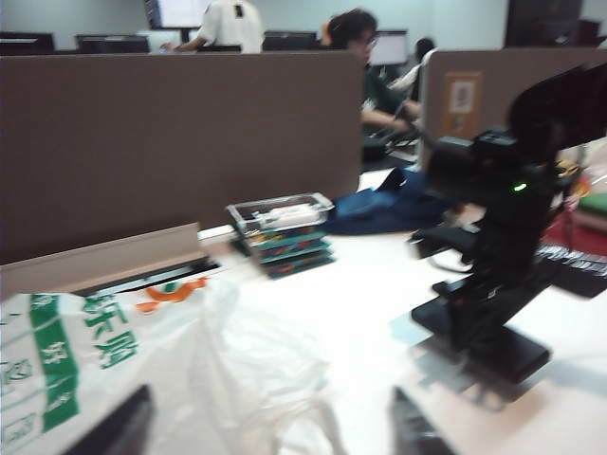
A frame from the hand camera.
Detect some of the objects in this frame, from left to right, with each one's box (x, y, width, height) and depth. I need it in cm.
- computer monitor: [0, 31, 55, 25], 350.0 cm
- white plastic bag: [0, 279, 343, 176], 26.1 cm
- computer monitor: [76, 34, 74, 20], 373.7 cm
- clear plastic box: [227, 192, 107, 44], 78.4 cm
- green object: [251, 229, 75, 21], 76.0 cm
- green object: [259, 241, 70, 23], 74.8 cm
- computer monitor: [263, 30, 55, 21], 401.5 cm
- dark blue cloth: [322, 168, 133, 66], 84.9 cm
- computer monitor: [370, 30, 39, 36], 549.2 cm

